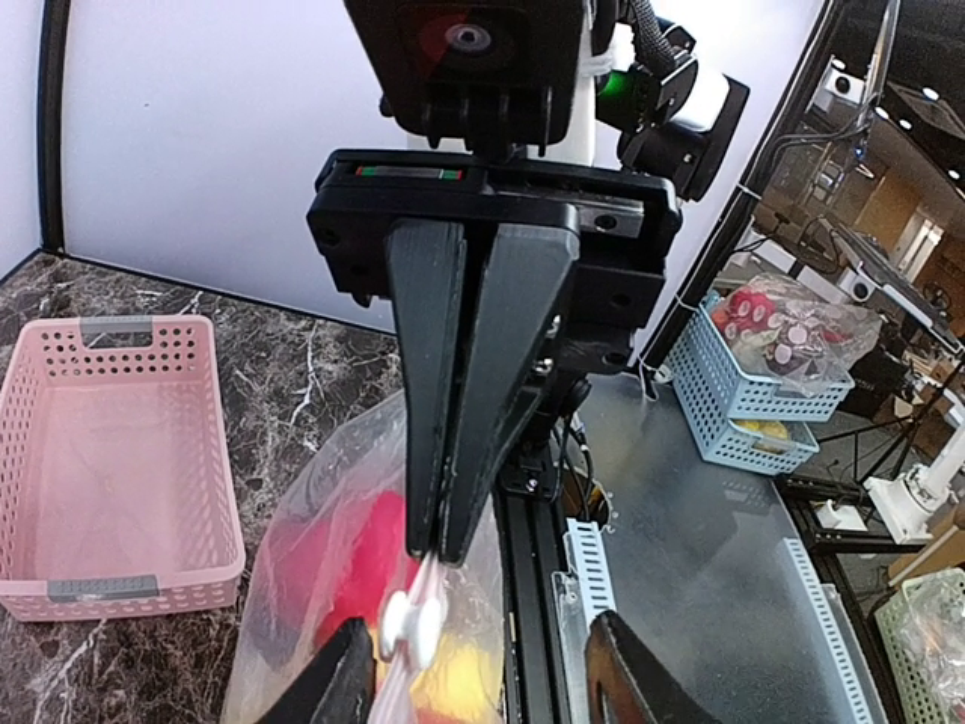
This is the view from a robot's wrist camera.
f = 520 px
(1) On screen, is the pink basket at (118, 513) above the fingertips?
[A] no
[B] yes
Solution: B
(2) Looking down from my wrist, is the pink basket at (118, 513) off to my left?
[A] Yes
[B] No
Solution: A
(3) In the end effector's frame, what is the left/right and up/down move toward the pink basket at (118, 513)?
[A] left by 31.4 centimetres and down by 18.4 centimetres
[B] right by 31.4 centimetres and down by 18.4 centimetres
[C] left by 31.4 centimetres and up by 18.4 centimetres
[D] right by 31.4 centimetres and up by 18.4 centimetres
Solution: A
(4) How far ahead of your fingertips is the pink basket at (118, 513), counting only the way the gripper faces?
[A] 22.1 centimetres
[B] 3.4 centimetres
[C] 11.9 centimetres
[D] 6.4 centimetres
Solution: A
